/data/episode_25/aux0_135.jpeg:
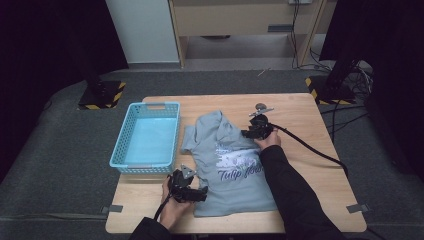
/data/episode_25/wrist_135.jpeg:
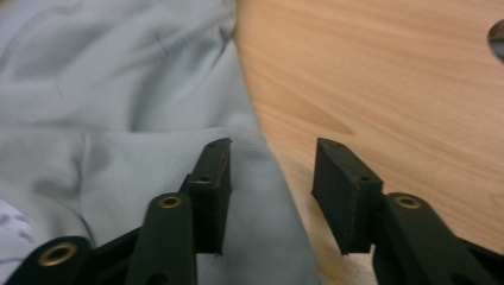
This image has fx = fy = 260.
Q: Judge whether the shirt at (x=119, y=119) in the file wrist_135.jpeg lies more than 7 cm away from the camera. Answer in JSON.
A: {"result": true}
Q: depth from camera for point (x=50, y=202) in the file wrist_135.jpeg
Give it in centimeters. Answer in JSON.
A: {"result_cm": 11.7}
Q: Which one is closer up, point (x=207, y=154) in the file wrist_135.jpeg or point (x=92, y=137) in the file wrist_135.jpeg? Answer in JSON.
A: {"result": "point (x=207, y=154) in the file wrist_135.jpeg"}
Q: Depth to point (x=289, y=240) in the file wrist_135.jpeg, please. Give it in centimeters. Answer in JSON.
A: {"result_cm": 9.2}
